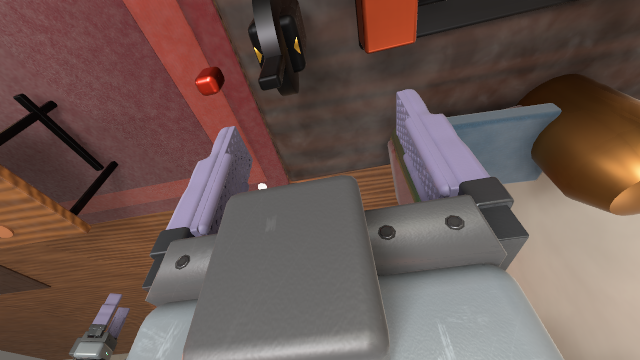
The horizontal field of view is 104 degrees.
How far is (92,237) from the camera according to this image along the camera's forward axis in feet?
6.968

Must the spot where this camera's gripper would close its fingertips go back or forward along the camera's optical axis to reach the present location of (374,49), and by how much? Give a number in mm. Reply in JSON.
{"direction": "forward", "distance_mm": 140}

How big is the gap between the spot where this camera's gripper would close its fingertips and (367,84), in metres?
0.313

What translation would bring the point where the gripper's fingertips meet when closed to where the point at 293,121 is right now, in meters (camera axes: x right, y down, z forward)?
(-0.048, -0.078, 0.317)

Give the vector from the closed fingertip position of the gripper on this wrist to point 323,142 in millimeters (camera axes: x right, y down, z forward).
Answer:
(9, -44, 353)

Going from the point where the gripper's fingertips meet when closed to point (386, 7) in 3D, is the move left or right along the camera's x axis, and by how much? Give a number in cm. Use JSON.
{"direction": "right", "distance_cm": 7.2}

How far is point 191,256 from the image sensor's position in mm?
76

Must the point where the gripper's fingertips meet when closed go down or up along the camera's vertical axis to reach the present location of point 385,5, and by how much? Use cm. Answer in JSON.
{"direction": "up", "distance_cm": 15.3}

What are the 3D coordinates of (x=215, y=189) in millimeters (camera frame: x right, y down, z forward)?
(-47, 4, 114)

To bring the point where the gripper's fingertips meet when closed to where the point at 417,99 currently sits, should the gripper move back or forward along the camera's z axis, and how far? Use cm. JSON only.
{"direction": "back", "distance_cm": 2.6}

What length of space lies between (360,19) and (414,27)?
61 millimetres

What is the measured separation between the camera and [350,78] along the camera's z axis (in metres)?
0.419

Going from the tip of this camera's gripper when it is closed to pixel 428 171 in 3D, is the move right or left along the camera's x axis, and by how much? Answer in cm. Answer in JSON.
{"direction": "right", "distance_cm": 4.4}

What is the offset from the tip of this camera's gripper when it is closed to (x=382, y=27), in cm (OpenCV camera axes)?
(7.1, -13.8, 12.4)

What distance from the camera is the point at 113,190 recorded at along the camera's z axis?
1.685m

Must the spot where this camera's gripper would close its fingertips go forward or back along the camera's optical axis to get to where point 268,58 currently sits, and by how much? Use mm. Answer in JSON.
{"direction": "forward", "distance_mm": 73}

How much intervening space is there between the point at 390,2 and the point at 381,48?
0.045 meters

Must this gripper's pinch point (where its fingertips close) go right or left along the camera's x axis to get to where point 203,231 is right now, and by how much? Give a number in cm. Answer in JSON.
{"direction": "left", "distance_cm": 4.5}

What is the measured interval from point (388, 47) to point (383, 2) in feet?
0.151

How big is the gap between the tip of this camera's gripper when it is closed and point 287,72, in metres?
0.117
